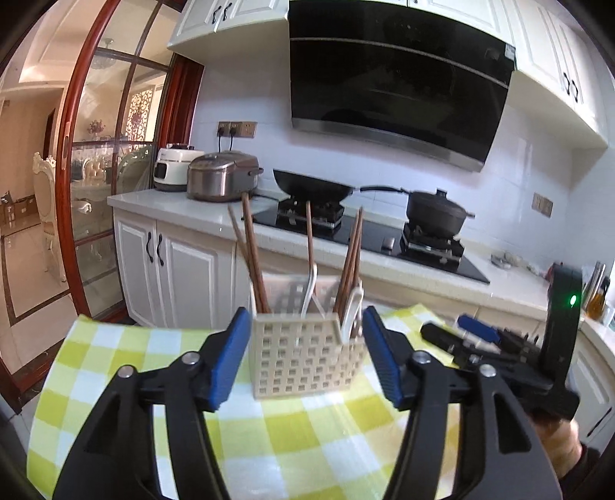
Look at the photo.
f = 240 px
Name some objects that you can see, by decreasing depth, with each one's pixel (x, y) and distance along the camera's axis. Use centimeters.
wall power socket: [244, 129]; 114.5 cm
white rice cooker: [170, 171]; 97.5 cm
silver rice cooker: [223, 176]; 87.7 cm
black gas stove: [329, 222]; 79.7 cm
black frying pan: [303, 188]; 76.4 cm
black cooking pot: [436, 215]; 67.8 cm
brown wooden chopstick: [337, 307]; 30.5 cm
brown wooden chopstick: [241, 244]; 26.5 cm
brown wooden chopstick: [251, 244]; 25.5 cm
white plastic utensil basket: [290, 354]; 23.9 cm

